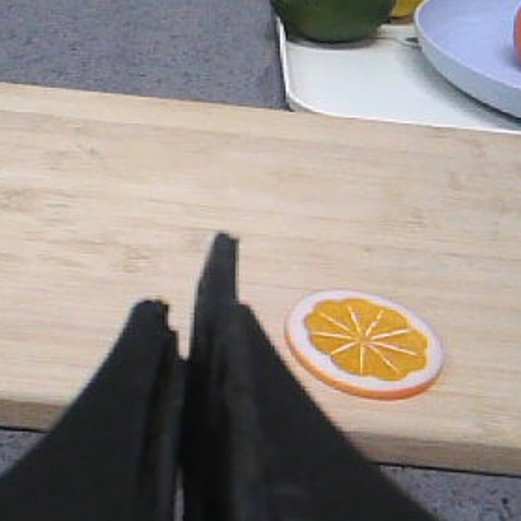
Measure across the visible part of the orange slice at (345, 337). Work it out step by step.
Physical size ≈ 5.8 cm
Edge pixels: (288, 316), (437, 372)
Apparent size = sqrt((437 - 288)^2 + (372 - 316)^2) = 159 px
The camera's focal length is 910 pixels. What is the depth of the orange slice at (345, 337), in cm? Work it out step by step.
Depth = focal length * physical size / apparent size = 910 * 5.8 / 159 = 33.2 cm
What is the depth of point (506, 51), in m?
0.670
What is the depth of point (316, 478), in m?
0.078
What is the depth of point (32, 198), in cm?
41.4
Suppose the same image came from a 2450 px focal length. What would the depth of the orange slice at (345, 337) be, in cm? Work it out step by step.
Depth = focal length * physical size / apparent size = 2450 * 5.8 / 159 = 89.4 cm
